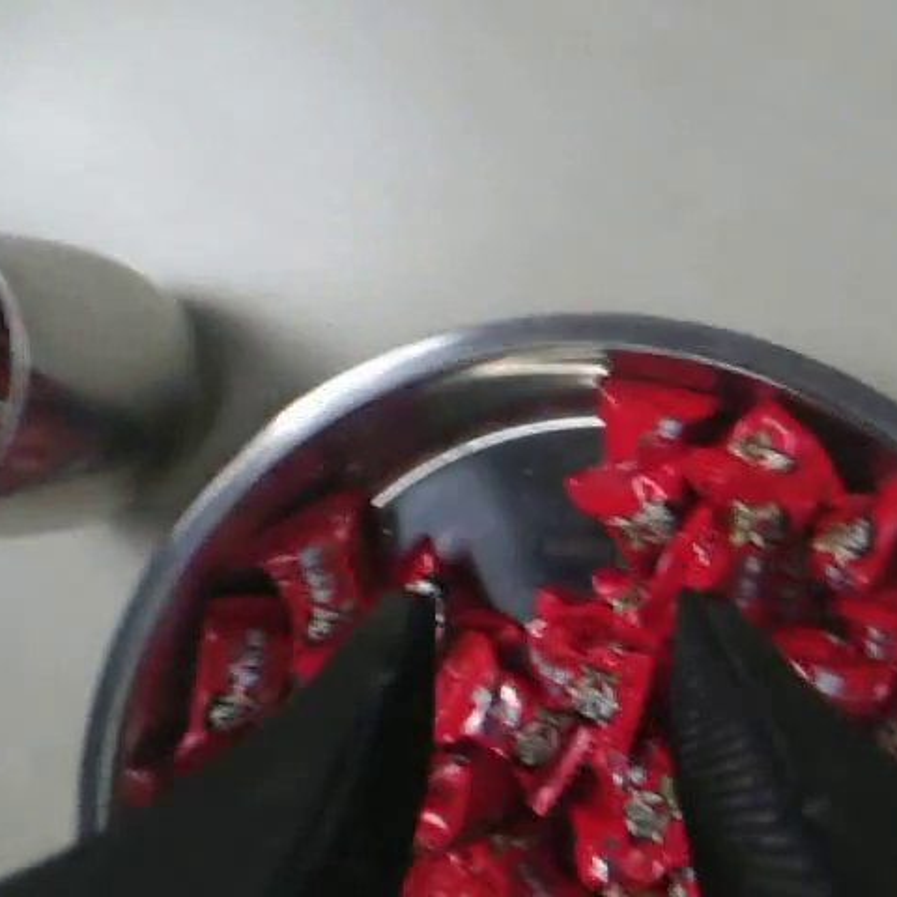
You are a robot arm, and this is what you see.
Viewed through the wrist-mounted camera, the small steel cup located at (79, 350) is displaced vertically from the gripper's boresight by 0.6 inches up.
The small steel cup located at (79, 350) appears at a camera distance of 7.6 inches.
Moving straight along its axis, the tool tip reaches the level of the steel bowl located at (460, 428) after 4.5 inches.
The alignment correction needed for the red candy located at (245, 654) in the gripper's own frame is 3.0 inches left and 2.6 inches down.
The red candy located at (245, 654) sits 5.4 inches from the gripper's fingertips.
